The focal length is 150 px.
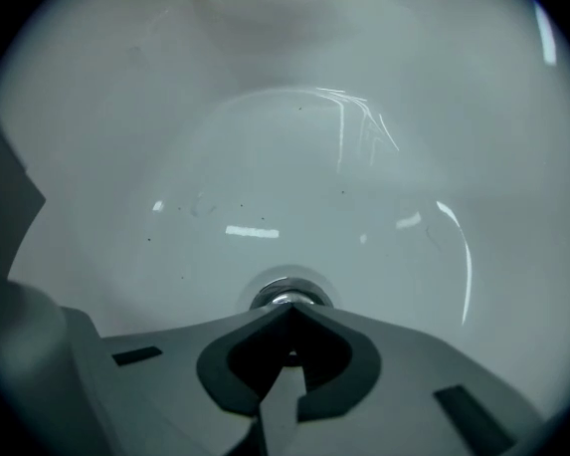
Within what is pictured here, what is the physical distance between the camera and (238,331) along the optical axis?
0.218 ft

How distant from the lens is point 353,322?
0.234ft

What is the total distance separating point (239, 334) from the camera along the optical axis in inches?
2.51

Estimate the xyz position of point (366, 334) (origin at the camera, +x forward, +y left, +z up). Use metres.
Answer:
(0.058, -0.039, -0.051)

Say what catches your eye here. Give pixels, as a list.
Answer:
- stopper (288, 298)

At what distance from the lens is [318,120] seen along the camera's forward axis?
23.0 centimetres

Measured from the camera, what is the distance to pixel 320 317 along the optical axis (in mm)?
80

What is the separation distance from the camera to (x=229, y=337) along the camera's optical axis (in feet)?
0.20

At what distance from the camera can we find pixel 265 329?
7.3 cm

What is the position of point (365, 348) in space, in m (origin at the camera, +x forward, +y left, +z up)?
(0.048, -0.033, -0.051)

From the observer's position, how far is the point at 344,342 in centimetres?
5.7
